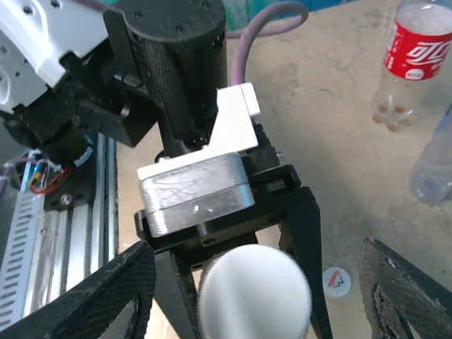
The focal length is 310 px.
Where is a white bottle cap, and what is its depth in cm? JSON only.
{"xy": [254, 292], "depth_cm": 9.1}
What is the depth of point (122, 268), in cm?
7.4
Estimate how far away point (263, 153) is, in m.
0.134
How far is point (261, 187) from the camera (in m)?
0.185
